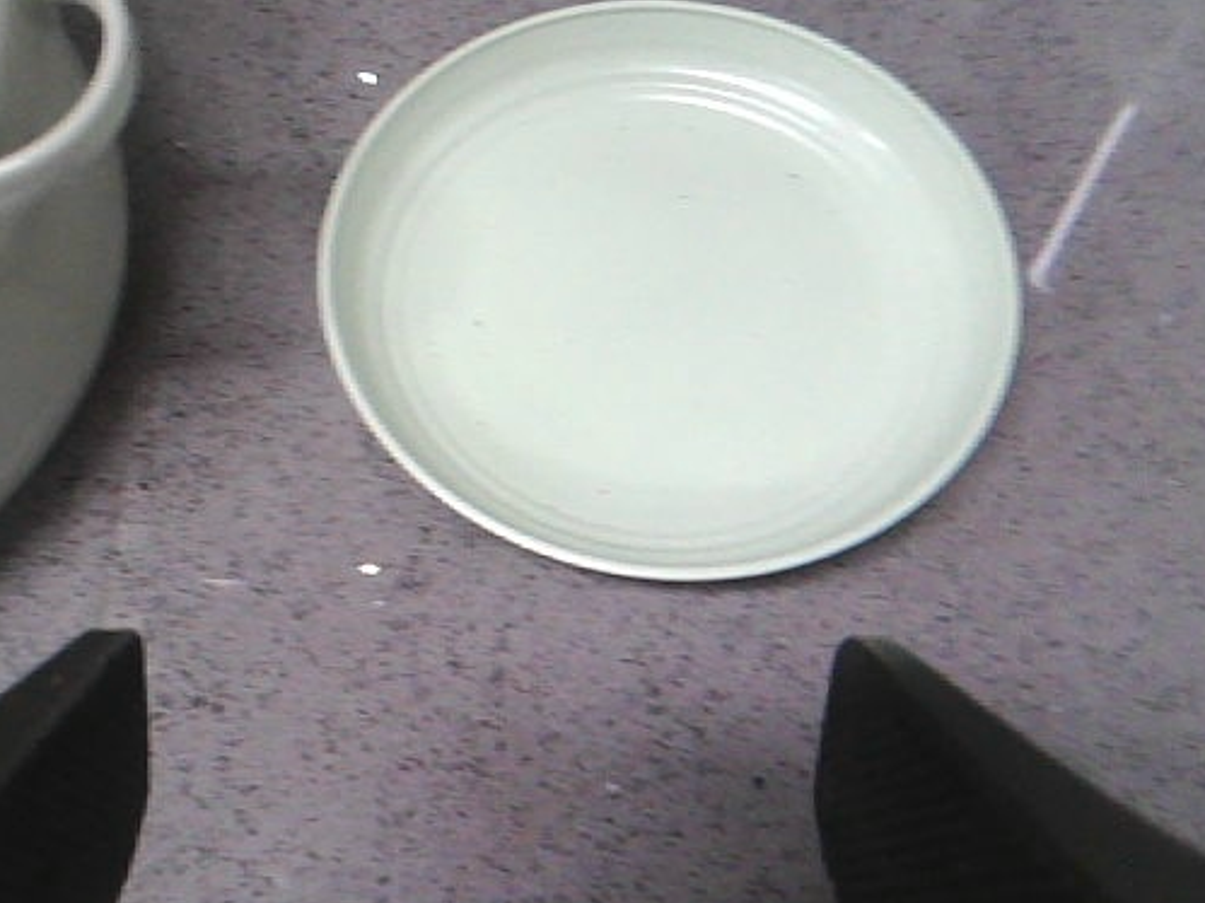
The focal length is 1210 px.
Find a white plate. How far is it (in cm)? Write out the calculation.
Position in the image: (670, 293)
Opposite edges: (319, 290), (1017, 290)
Apparent span = 1017 - 319 = 698 px
Physical span ~ 19.4 cm
Depth = focal length * physical span / apparent span = 1210 * 19.4 / 698 = 33.6 cm
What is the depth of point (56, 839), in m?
0.097
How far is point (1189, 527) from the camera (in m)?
0.335
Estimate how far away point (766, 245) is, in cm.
36.9
